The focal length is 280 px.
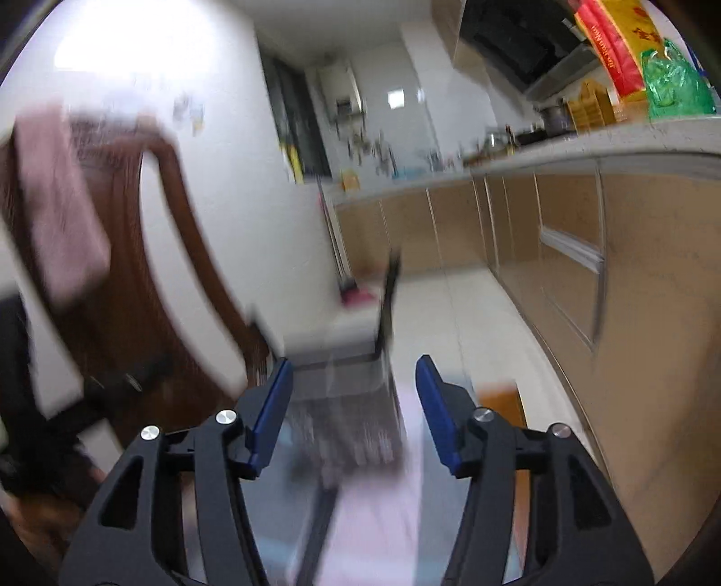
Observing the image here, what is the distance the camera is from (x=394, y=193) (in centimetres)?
204.6

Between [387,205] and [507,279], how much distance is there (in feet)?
3.537

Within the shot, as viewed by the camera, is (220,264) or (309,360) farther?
(220,264)

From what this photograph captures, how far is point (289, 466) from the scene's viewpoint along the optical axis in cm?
33.5

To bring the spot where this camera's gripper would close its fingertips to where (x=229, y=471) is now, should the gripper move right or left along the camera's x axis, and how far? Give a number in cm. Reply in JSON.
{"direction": "left", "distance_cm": 3.4}

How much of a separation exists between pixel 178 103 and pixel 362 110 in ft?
6.555

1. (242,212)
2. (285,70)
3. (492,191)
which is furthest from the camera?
(285,70)

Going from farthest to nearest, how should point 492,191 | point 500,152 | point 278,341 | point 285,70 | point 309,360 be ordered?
1. point 285,70
2. point 500,152
3. point 492,191
4. point 278,341
5. point 309,360

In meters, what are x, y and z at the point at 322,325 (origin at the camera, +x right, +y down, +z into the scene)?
(-0.210, 0.202, 1.698)

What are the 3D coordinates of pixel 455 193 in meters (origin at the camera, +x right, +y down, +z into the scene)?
(0.750, -0.757, 1.924)

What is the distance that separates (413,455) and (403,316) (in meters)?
1.399

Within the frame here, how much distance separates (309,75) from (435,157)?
1607 millimetres

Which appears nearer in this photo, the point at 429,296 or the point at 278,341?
the point at 278,341

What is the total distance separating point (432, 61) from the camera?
167.5cm

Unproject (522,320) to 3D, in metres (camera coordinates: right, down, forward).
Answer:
(0.854, 0.142, 1.253)

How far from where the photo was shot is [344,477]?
0.983 feet

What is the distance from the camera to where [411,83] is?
6.674 ft

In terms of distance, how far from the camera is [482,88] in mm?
1664

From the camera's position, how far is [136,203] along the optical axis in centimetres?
29.2

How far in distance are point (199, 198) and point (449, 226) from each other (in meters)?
1.764

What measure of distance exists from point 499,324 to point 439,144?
1540mm

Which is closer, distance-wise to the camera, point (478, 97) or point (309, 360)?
point (309, 360)

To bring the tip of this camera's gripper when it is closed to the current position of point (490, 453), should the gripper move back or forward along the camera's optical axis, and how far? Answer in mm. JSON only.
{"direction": "back", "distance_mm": 70}

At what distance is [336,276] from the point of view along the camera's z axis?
2.044 meters

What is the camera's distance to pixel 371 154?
2.425 metres

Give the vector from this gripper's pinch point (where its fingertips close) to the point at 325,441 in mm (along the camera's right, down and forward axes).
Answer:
(-39, 142, 168)

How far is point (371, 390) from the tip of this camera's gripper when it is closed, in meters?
0.137
